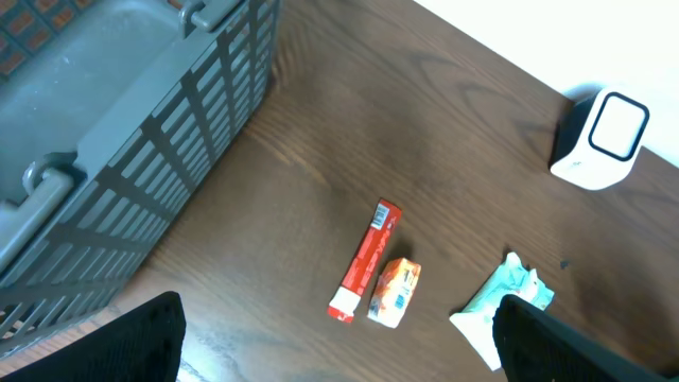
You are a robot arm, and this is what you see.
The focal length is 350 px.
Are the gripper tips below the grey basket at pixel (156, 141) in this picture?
yes
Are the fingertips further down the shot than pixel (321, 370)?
no
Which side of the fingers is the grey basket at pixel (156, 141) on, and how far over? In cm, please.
left: 12.2 centimetres
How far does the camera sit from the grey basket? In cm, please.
~22.6 centimetres
